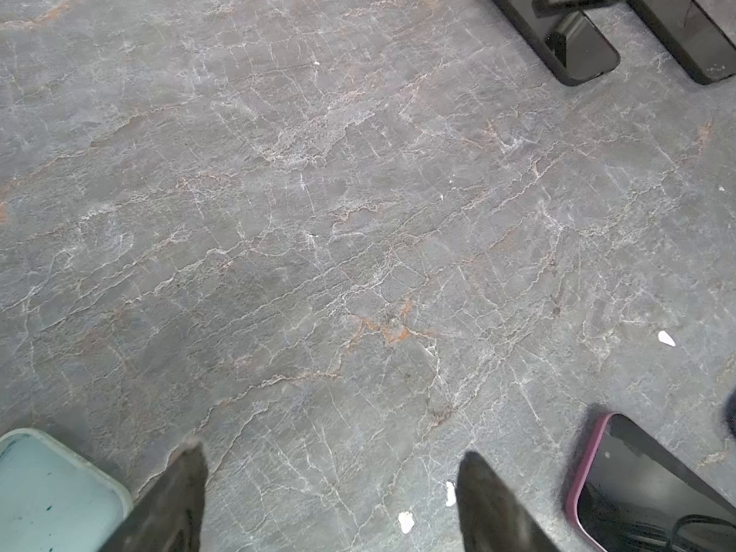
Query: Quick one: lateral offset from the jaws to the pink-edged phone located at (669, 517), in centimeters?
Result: 19.4 centimeters right
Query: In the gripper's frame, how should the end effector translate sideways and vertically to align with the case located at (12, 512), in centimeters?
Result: 15.0 centimeters left, 10.2 centimeters down
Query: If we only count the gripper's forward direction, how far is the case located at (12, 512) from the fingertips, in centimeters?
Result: 5.3 centimeters
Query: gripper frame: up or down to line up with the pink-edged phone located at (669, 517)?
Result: down
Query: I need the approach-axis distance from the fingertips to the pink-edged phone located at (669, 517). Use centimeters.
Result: 7.1 centimeters
